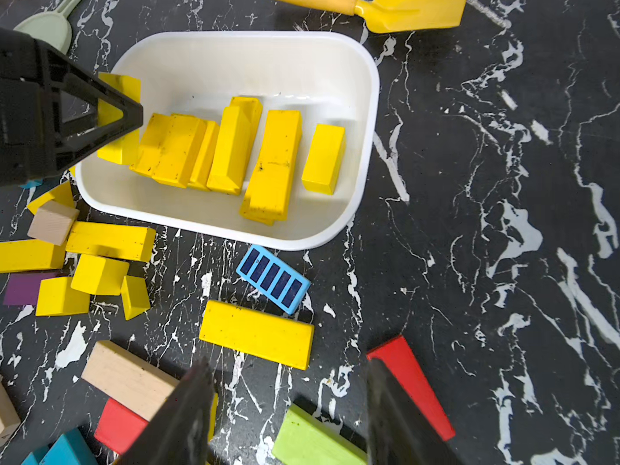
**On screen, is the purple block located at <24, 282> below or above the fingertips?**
above

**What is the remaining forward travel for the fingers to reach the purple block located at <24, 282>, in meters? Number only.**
0.169

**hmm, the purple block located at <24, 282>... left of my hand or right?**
left

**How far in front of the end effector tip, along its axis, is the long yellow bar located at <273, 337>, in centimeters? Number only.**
9.9

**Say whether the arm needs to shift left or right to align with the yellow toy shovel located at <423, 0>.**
right

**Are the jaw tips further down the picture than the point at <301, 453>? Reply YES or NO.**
NO

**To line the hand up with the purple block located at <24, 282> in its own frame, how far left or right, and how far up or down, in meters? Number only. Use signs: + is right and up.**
(-0.268, -0.110)

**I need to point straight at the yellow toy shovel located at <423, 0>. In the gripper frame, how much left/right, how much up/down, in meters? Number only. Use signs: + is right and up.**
(0.126, 0.125)

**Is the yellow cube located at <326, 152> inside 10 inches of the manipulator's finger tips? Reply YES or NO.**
YES

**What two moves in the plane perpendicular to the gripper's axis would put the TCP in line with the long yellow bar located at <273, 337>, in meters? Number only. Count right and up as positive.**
(-0.013, -0.100)

